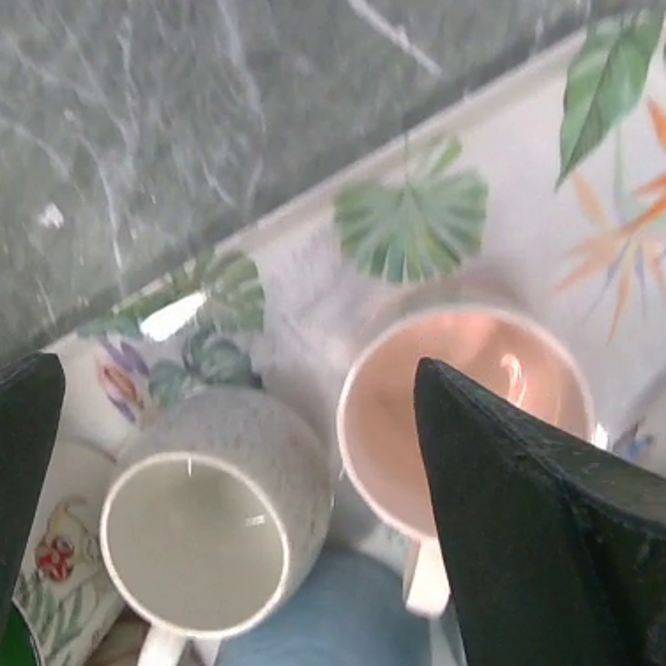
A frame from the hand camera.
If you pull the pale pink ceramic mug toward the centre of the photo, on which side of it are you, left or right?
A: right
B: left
B
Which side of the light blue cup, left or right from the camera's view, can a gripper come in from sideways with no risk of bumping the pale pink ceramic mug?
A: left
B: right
A
